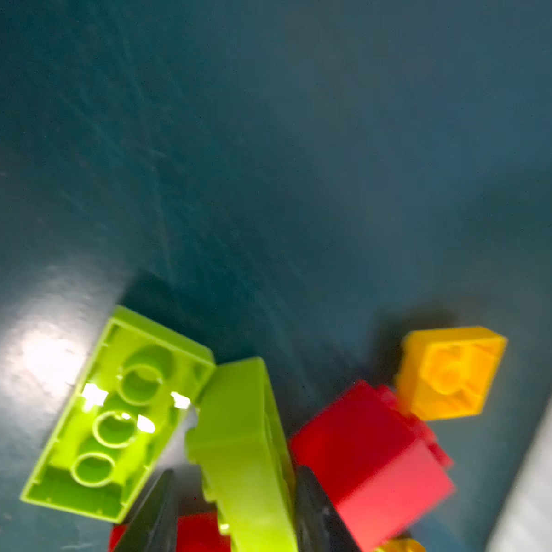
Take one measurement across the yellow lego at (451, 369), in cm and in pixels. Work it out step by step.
Real span ≈ 3.1 cm
Edges: (449, 329), (455, 417)
Apparent span = √((455 − 449)² + (417 − 329)²) = 88 px
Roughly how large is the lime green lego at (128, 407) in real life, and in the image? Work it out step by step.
Real span ≈ 6.3 cm
Edges: (74, 512), (169, 329)
Apparent span = √((169 − 74)² + (512 − 329)²) = 206 px
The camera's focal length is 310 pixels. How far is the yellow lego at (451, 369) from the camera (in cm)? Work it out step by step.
Depth = focal length × real span ÷ apparent span = 310 × 3.1 ÷ 88 = 10.9 cm
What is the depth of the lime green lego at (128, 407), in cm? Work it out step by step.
Depth = focal length × real span ÷ apparent span = 310 × 6.3 ÷ 206 = 9.5 cm
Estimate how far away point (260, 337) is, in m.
0.106
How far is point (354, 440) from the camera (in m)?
0.104
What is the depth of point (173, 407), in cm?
9.2
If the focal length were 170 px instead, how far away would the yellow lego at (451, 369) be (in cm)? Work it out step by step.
Depth = focal length × real span ÷ apparent span = 170 × 3.1 ÷ 88 = 6.0 cm
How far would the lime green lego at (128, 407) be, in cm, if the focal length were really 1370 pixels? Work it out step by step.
Depth = focal length × real span ÷ apparent span = 1370 × 6.3 ÷ 206 = 41.9 cm
